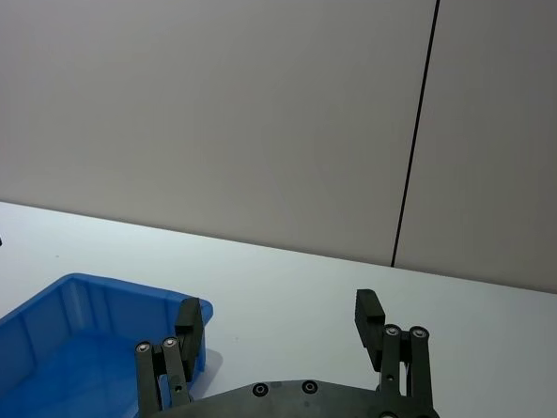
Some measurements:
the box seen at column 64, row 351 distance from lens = 380 millimetres
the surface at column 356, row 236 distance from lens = 576 millimetres
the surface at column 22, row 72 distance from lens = 599 millimetres
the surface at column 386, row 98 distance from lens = 486 millimetres
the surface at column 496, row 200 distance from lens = 499 millimetres
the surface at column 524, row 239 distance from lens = 509 millimetres
